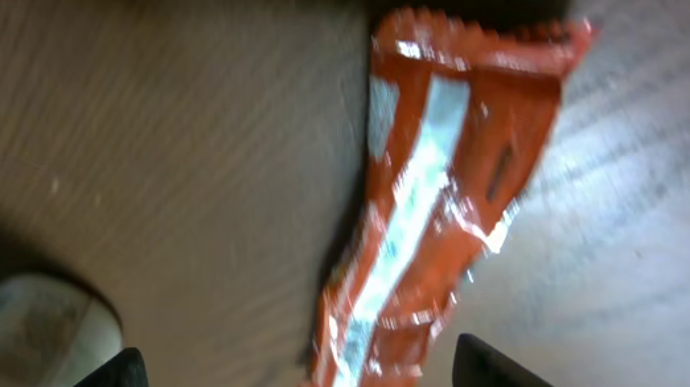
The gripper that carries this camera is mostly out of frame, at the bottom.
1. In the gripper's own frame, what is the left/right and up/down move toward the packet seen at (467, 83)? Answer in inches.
The gripper should go 1.7 in right and 2.3 in up.
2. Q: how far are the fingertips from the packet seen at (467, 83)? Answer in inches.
Around 3.2 in to the packet seen at (467, 83).
